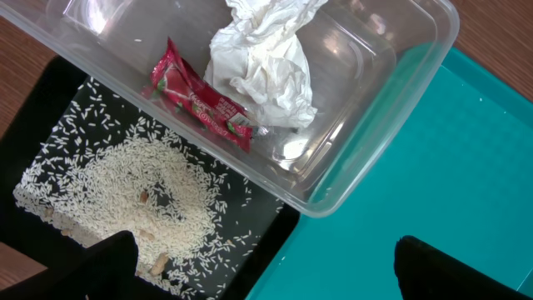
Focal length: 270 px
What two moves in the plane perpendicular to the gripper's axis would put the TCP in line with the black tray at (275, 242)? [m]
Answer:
0.009 right and 0.148 down
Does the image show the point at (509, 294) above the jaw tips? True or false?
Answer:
false
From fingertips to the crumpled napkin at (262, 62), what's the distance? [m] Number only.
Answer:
0.189
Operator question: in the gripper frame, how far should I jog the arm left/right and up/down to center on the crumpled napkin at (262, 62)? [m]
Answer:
0.004 left and 0.036 up
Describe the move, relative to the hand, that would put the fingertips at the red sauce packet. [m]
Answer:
0.058 left, 0.012 up and 0.162 forward
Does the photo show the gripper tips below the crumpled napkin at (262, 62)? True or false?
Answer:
true
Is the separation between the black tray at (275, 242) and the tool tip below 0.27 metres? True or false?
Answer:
true
